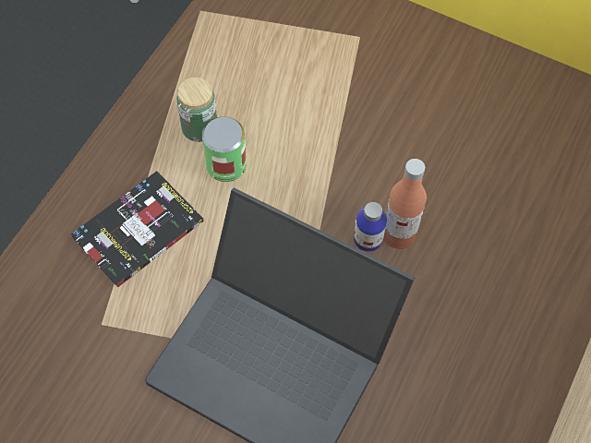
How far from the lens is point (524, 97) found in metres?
1.828

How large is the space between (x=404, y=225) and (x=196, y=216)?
37.2 centimetres

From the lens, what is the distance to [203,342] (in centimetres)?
157.1

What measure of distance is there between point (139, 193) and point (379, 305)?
497mm

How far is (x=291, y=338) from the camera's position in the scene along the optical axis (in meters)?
1.578

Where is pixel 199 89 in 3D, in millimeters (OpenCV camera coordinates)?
(-171, -235, 1679)

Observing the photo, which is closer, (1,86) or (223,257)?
(223,257)

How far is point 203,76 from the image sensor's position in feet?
6.037

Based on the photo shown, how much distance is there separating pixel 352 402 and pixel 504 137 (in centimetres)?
60.1

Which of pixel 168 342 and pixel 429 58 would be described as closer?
pixel 168 342

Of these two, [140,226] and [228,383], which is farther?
[140,226]

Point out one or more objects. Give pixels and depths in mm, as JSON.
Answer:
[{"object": "bottle", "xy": [405, 207], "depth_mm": 1544}, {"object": "jar", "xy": [195, 106], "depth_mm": 1666}]

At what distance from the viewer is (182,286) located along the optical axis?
1632 mm

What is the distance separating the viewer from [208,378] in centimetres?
154.3

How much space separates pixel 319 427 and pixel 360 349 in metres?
0.145

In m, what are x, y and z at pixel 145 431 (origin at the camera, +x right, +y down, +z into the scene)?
(-0.240, 0.336, 1.515)

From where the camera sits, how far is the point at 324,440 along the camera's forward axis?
149.9 cm

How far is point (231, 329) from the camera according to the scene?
158.3 cm
